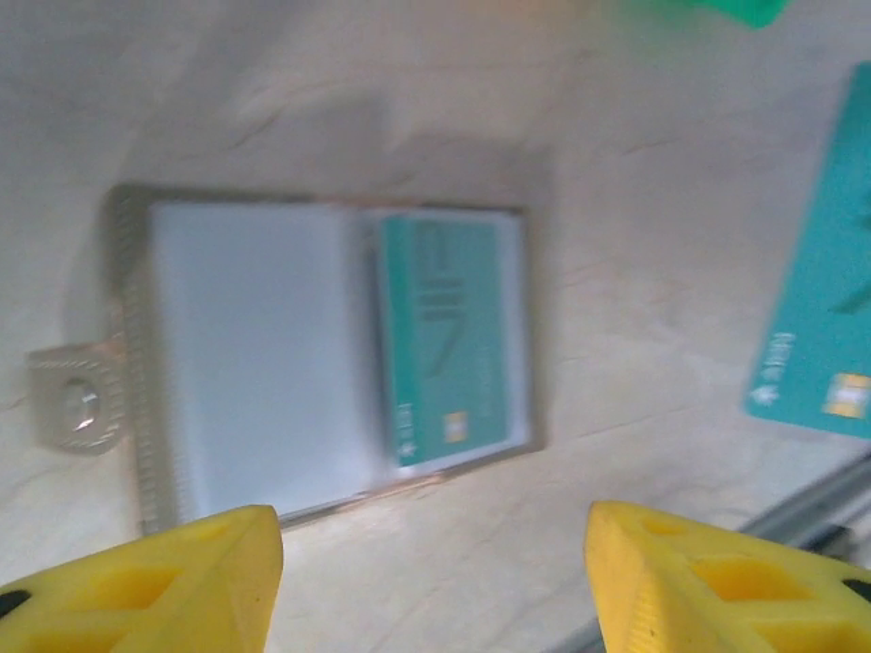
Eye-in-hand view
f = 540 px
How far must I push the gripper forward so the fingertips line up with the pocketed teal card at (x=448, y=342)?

106 mm

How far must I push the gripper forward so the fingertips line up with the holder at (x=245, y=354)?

76 mm

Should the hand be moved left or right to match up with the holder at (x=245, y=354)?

left

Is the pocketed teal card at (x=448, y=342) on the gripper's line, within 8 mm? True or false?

false

